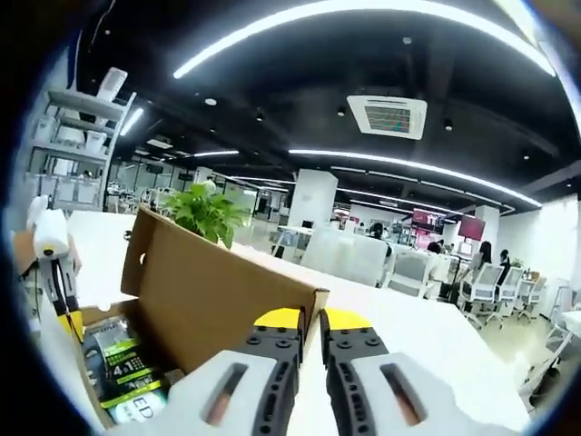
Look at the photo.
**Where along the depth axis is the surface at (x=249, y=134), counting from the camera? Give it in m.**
3.61 metres

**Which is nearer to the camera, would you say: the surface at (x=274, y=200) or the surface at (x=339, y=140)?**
the surface at (x=339, y=140)

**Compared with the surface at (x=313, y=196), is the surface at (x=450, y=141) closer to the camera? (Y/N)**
Y

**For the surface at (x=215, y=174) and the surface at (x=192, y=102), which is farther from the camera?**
the surface at (x=215, y=174)

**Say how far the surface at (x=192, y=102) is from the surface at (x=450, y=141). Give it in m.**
4.26 metres

